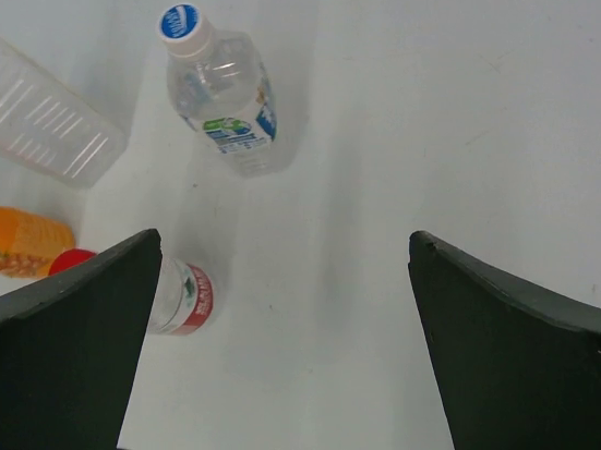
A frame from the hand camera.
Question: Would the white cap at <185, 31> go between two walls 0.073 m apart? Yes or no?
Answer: yes

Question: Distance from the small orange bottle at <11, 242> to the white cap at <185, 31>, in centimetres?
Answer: about 25.7 cm

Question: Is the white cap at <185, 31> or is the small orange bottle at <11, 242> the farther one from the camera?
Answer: the small orange bottle

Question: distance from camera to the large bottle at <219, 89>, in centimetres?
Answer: about 28.5 cm

